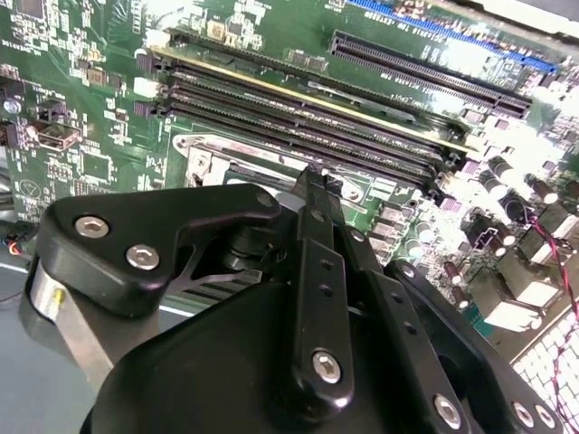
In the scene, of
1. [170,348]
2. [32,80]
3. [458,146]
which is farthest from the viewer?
[32,80]

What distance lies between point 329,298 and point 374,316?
1.6 centimetres

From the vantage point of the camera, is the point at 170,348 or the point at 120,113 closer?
the point at 170,348

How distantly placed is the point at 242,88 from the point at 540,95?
5.26 inches

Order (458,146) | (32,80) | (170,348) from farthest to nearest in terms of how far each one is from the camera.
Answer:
(32,80) → (458,146) → (170,348)

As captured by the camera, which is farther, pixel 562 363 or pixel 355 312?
pixel 562 363

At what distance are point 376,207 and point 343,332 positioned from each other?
0.133 m

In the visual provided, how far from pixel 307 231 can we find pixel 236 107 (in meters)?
0.088

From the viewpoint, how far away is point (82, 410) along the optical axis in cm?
18.1

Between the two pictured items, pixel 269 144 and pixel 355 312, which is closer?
pixel 355 312

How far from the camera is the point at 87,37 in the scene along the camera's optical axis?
16.1 cm

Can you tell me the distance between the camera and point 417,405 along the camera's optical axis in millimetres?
63

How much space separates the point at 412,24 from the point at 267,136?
0.079 metres

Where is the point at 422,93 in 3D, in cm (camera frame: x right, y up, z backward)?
(6.1, 5.5, -16.2)

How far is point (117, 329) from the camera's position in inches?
2.65

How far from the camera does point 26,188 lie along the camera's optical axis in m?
0.209

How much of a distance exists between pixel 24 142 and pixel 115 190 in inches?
2.05

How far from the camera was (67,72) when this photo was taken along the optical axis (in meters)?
0.170

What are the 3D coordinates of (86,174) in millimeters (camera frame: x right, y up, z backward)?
(-113, 23, -201)

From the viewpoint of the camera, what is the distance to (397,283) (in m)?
0.099

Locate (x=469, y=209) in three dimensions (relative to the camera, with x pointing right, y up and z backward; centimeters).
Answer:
(9.7, 0.3, -19.2)

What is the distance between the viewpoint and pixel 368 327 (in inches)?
3.43

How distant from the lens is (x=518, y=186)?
0.598 ft
